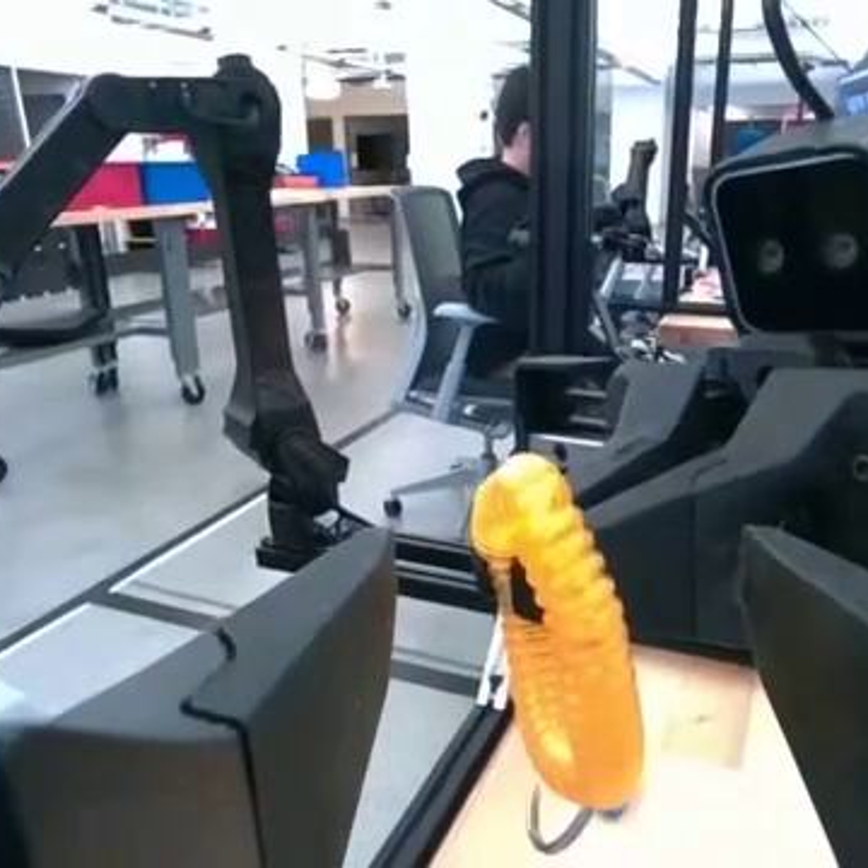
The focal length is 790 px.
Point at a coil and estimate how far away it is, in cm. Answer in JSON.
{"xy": [555, 632], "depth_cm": 12.4}
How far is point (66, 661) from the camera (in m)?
1.918
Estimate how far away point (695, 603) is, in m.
0.144
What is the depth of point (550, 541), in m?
0.119
